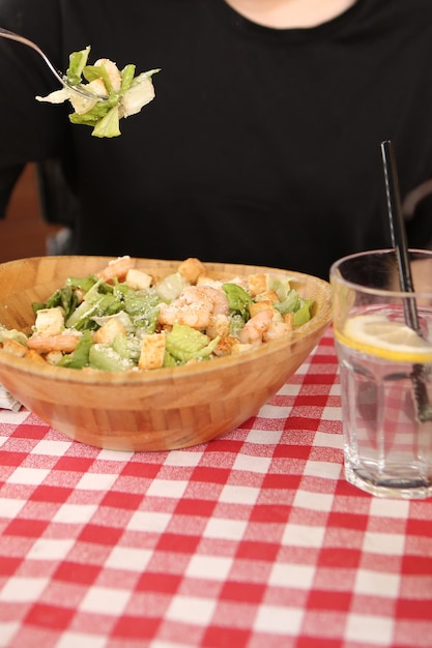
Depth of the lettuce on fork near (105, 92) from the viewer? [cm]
~73.5 cm
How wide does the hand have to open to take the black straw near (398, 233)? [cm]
~0.6 cm
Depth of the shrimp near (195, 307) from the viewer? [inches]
~26.7 in
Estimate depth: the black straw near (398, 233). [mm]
~608 mm
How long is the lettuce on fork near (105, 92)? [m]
~0.073 m
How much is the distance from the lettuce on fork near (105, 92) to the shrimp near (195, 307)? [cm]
~15.7 cm
